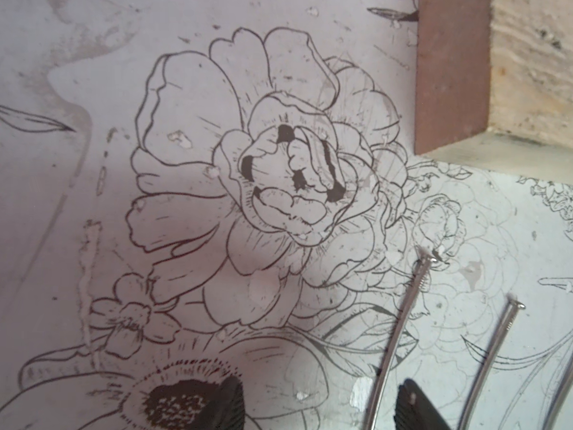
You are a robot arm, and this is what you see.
Input: Compute the norm of the vector from pixel 379,301 to pixel 340,68. Measure in cm.
Output: 9.1 cm.
Input: Check which of pixel 379,301 and pixel 112,336 is farther from the camera.
Output: Pixel 379,301.
Input: How far off is pixel 336,211 from pixel 448,56, in cm?
Output: 7.2 cm.
Input: Need to know if pixel 340,68 is further from the camera than pixel 525,107. Return a boolean.
Output: True
